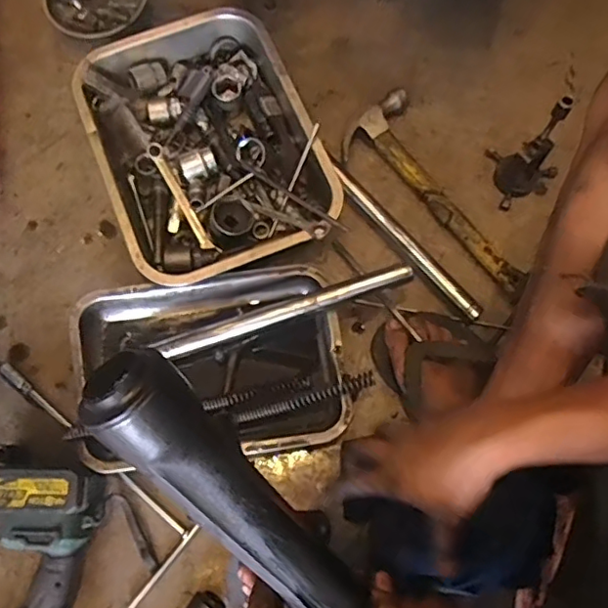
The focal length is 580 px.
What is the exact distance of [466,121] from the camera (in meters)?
0.848

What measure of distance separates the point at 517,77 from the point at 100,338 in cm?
68.2

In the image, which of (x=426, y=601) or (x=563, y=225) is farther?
(x=426, y=601)

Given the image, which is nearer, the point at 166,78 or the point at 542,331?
the point at 542,331

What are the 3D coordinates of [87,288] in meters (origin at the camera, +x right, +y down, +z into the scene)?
(-0.285, -0.020, 0.750)

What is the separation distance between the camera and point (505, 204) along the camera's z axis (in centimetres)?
80.1

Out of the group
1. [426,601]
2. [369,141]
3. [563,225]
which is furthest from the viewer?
[369,141]

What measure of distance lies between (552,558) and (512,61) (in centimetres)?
67.7

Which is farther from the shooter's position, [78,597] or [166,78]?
[166,78]

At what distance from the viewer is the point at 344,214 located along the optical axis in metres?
0.772

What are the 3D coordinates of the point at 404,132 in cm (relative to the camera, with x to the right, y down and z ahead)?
(14.0, -23.9, 83.9)

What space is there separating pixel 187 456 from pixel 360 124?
2.166 ft

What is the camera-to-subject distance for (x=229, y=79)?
822 millimetres

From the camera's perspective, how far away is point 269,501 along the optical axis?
283 millimetres

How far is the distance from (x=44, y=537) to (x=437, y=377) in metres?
0.455

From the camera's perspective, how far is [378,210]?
77.4 cm

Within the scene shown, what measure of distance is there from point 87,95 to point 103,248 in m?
0.208

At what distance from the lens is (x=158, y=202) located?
2.501ft

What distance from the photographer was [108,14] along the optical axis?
87.2 centimetres

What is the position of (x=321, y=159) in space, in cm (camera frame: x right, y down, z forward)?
(2.0, -18.0, 74.2)

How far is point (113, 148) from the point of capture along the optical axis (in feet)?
2.636

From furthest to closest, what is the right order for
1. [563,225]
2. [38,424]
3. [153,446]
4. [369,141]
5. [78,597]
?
[369,141] > [38,424] > [78,597] > [563,225] > [153,446]

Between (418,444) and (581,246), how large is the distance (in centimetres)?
20.4
